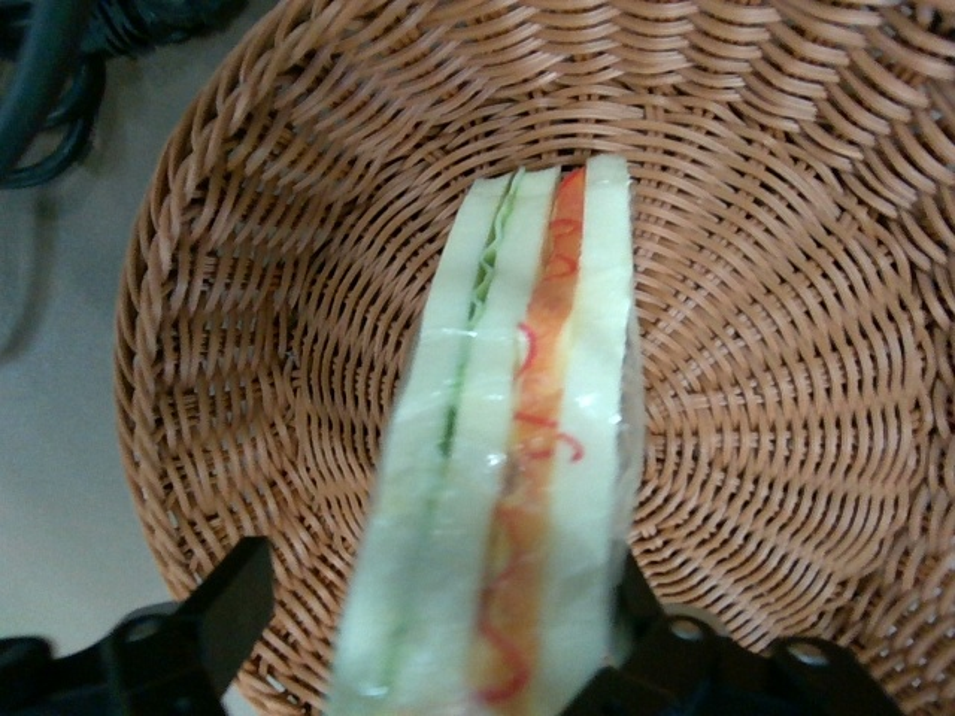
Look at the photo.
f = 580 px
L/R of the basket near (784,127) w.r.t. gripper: right
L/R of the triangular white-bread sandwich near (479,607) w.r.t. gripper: right
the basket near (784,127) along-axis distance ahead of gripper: 0.020 metres
